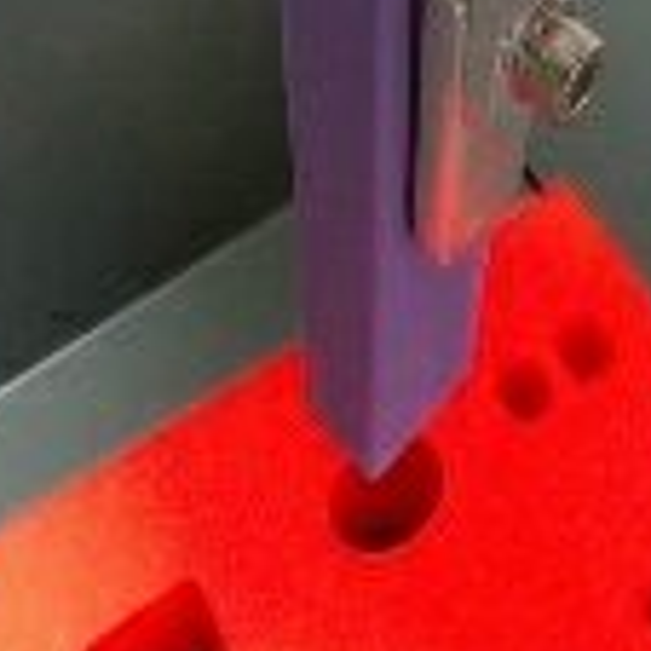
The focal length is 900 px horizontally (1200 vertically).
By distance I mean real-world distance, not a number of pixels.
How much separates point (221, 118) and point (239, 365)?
0.238 ft

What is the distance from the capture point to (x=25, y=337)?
34.1cm

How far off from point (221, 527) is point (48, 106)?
128 mm

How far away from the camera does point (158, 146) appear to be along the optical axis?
0.340 metres

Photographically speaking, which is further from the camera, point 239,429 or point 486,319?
point 486,319

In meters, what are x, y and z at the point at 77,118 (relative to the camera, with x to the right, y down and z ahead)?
(-0.087, -0.055, 0.318)

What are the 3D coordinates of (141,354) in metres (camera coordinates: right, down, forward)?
(-0.071, 0.008, 0.350)

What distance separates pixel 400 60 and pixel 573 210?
7.92 inches

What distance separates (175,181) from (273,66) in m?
0.051

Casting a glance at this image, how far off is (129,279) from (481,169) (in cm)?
23.5

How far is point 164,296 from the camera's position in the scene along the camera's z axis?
1.188ft

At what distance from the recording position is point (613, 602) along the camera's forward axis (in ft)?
0.837

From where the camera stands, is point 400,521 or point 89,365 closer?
point 400,521

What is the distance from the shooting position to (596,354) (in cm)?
30.2

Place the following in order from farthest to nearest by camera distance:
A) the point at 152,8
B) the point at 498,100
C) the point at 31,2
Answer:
1. the point at 152,8
2. the point at 31,2
3. the point at 498,100

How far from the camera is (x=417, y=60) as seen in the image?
0.446 feet

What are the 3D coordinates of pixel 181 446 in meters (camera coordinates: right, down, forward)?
(-0.044, 0.027, 0.275)

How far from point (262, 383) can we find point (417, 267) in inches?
4.94

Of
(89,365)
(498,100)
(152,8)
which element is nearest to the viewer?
(498,100)

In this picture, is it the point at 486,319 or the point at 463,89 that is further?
the point at 486,319

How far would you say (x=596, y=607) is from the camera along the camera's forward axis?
0.254 m

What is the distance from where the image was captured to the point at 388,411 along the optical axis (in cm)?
19.0

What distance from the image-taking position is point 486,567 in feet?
0.850
